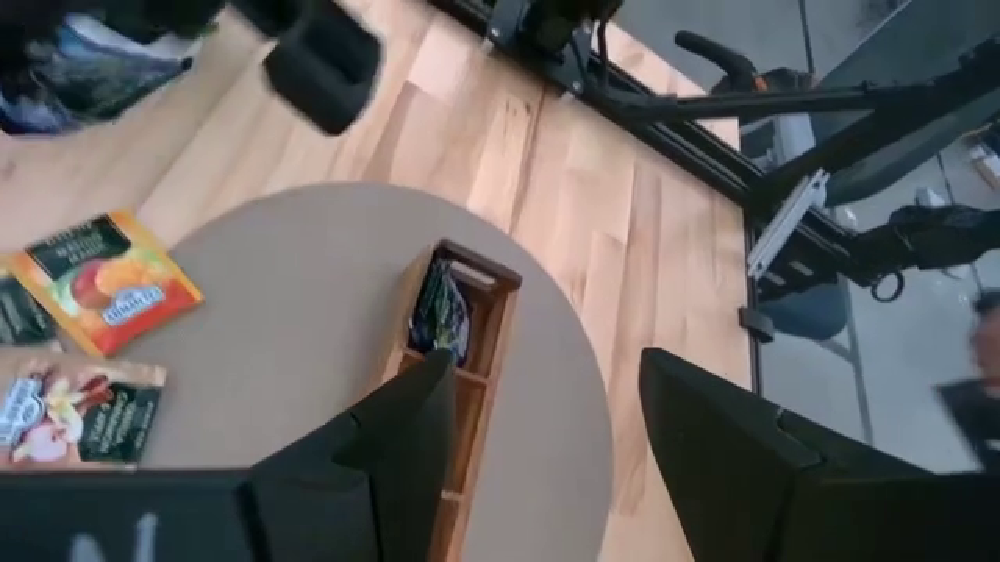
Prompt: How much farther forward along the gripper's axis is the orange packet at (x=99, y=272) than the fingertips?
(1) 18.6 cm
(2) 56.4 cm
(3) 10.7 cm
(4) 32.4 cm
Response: (1)

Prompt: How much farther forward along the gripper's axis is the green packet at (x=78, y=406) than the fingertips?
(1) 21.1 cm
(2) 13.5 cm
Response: (2)

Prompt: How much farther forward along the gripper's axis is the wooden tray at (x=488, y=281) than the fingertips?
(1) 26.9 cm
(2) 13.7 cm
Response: (1)

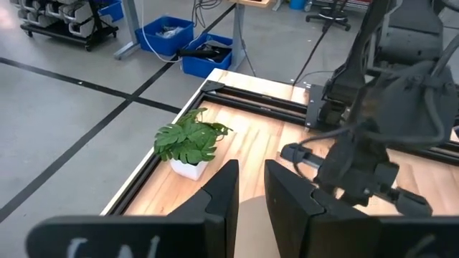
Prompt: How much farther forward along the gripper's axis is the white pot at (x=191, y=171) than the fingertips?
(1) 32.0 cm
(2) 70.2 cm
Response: (1)

